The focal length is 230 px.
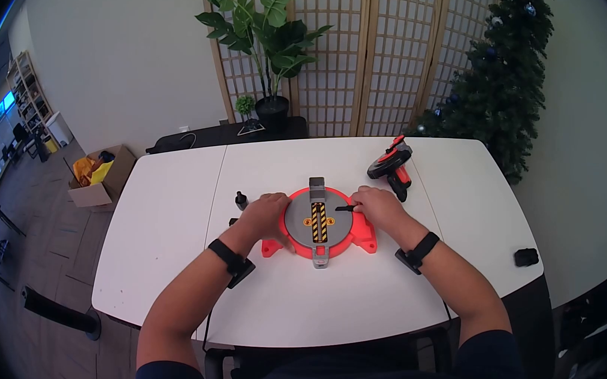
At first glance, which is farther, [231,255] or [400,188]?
[400,188]

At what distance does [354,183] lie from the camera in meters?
0.605

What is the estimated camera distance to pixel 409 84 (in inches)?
45.15

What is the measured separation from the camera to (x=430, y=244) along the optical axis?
0.348m

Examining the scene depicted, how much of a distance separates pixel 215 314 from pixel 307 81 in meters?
1.158

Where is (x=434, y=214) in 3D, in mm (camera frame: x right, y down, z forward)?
(352, 69, 542)

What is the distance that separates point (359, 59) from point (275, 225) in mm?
1028

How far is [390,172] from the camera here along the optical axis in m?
0.533

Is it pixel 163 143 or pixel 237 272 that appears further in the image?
pixel 163 143

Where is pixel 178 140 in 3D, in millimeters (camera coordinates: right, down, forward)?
(-751, -288, 1208)

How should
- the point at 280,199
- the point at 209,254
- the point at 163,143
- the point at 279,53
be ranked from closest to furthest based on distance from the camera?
the point at 209,254
the point at 280,199
the point at 279,53
the point at 163,143

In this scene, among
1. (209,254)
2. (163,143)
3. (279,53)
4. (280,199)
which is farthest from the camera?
(163,143)

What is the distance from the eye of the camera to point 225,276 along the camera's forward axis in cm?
34.3

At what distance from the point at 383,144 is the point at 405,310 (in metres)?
0.514

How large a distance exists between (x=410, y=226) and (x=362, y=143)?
407 mm

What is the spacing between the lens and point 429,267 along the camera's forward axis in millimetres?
332

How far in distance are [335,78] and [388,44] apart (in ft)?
1.155

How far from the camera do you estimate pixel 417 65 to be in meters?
1.051

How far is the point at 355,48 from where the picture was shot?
1.001 m

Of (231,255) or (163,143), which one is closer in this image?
(231,255)

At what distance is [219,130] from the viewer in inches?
50.22

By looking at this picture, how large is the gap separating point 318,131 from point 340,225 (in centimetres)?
102.7

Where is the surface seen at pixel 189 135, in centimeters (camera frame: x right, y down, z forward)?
(-68.6, -32.4, 123.7)
